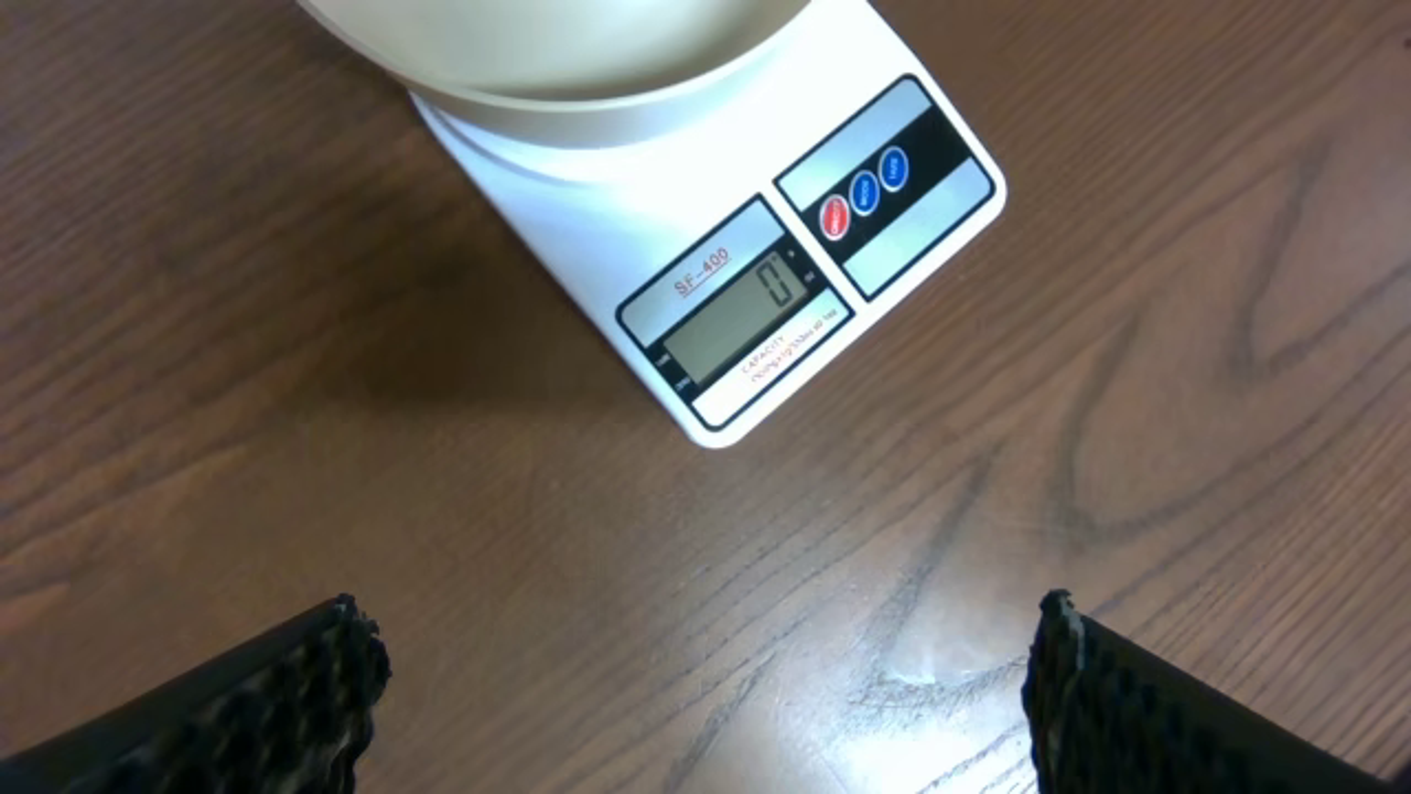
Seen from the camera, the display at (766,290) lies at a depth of 25 centimetres.
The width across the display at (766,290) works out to 2 centimetres.
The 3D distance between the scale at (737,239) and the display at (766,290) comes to 2 centimetres.
